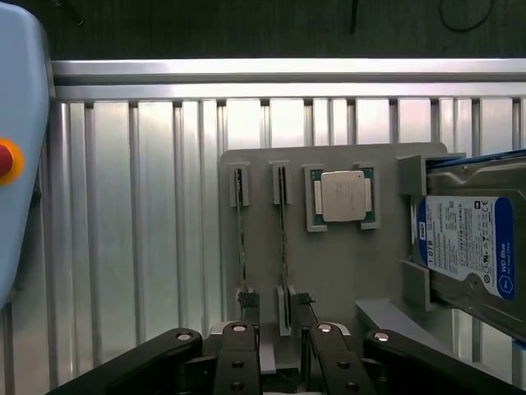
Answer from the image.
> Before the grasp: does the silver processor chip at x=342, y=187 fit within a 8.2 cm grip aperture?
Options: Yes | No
Yes
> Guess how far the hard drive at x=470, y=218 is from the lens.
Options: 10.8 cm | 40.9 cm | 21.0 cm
21.0 cm
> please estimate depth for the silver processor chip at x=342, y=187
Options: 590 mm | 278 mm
278 mm
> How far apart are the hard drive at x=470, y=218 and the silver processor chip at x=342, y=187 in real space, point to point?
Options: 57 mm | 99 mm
99 mm
